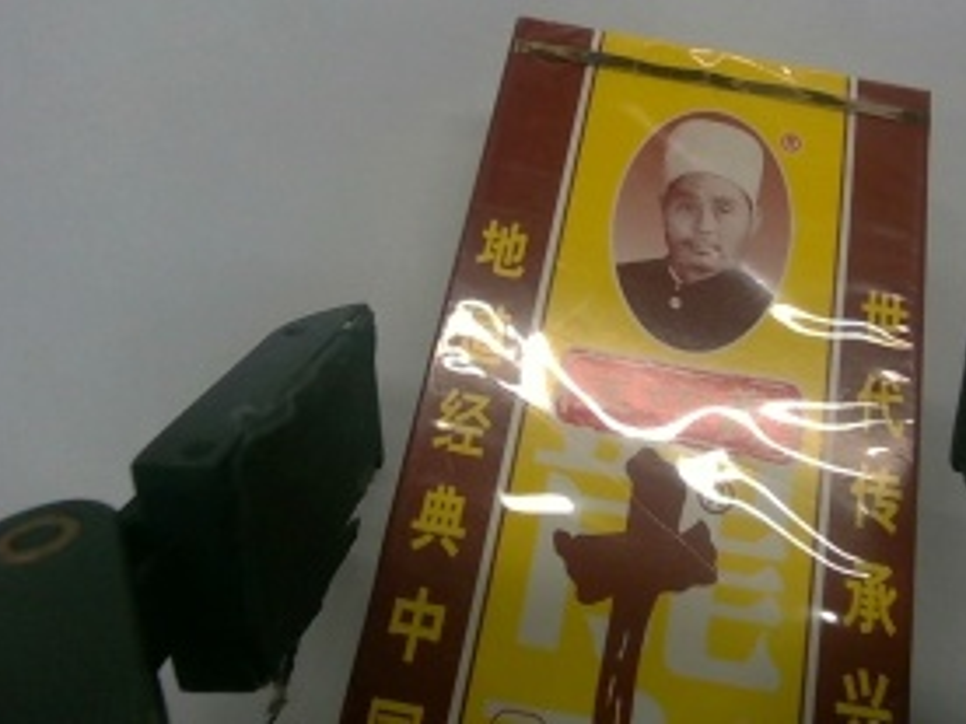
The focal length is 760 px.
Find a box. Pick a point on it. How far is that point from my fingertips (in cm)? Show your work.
Where the fingertips would meet: at (660, 348), depth ~ 11.2 cm
Box: at (649, 547), depth ~ 8.5 cm
Ahead = object depth - fingertip depth = 8.5 - 11.2 = -2.7 cm
Right of the fingertips ~ -0.3 cm
Down from the fingertips ~ 2.1 cm
Straight-line distance = sqrt(ahead**2 + right**2 + down**2) = sqrt((-2.7)**2 + (-0.3)**2 + 2.1**2) = 3.4 cm
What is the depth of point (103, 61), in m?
0.127
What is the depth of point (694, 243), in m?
0.096
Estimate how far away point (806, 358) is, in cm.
9.2
